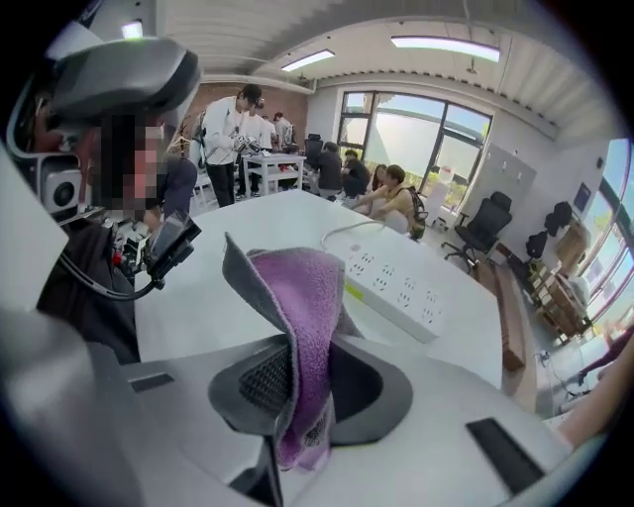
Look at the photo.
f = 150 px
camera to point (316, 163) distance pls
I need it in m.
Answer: 2.177 m, roughly.
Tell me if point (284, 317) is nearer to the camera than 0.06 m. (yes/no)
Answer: No
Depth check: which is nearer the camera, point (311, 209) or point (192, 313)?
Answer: Should be point (192, 313).
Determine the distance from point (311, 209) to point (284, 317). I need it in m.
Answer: Somewhere around 0.424 m.
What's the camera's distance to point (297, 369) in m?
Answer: 0.076 m from the camera.
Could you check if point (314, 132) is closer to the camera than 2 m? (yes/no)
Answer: No
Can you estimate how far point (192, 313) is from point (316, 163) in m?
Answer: Just about 2.606 m.
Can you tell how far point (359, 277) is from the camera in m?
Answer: That's 0.221 m.
